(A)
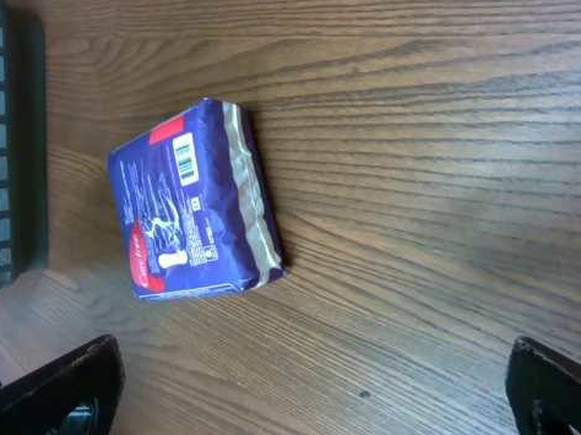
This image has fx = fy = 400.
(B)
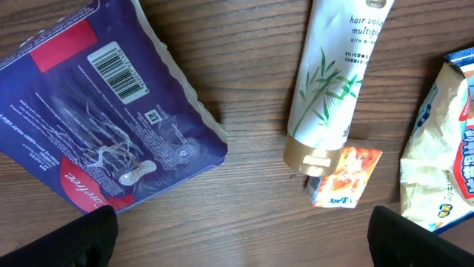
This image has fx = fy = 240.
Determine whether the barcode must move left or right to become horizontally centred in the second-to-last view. Right.
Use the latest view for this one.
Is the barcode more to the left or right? Left.
